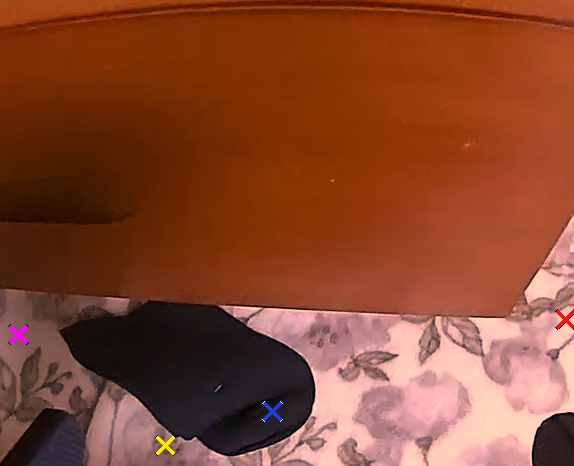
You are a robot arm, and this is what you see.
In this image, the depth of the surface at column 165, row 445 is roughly 12 inches.
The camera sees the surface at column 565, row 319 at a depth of 13 inches.
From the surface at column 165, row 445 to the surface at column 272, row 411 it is 3 inches.
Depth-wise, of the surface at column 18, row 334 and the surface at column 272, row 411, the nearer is the surface at column 272, row 411.
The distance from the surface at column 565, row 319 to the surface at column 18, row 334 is 16 inches.
